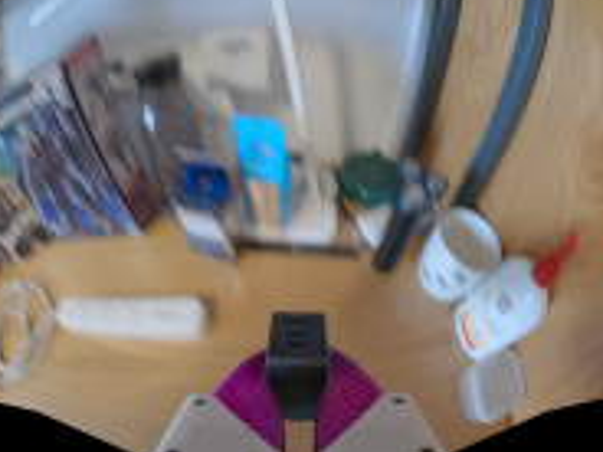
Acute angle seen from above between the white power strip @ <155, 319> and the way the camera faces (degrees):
80
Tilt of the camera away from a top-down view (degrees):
39
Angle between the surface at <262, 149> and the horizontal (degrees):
89
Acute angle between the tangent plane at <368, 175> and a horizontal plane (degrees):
3
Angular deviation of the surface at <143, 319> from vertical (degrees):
87
